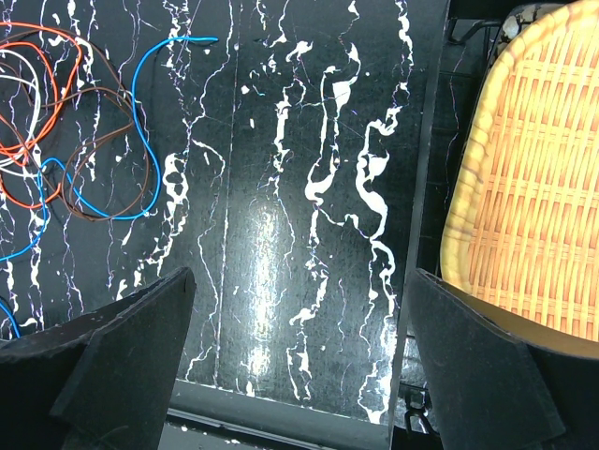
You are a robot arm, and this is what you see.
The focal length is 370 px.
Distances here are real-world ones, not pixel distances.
<question>How far from the spot at pixel <390, 189> is the spot at pixel <310, 226>?</question>
<answer>6.8 centimetres</answer>
<question>Identify whichever of the spot at pixel <310, 226> and the spot at pixel <131, 372> lies farther from the camera.</question>
<answer>The spot at pixel <310, 226></answer>
<question>What's the distance to the spot at pixel <180, 22> from the camera position?</question>
<answer>31.1 centimetres</answer>
<question>I need to know if the spot at pixel <328, 113> is closer than 20 centimetres to the camera. Write 1 for yes and 0 for no.</question>
<answer>0</answer>
<question>Give me the direct distance from the spot at pixel <443, 323> to the spot at pixel <328, 113>.</question>
<answer>20.9 centimetres</answer>
<question>Seen from the camera, which is farther off, the spot at pixel <443, 323> or the spot at pixel <258, 360>?</question>
<answer>The spot at pixel <258, 360></answer>
<question>What is the direct line distance between the spot at pixel <131, 372> and the spot at pixel <258, 360>?</question>
<answer>22.7 centimetres</answer>
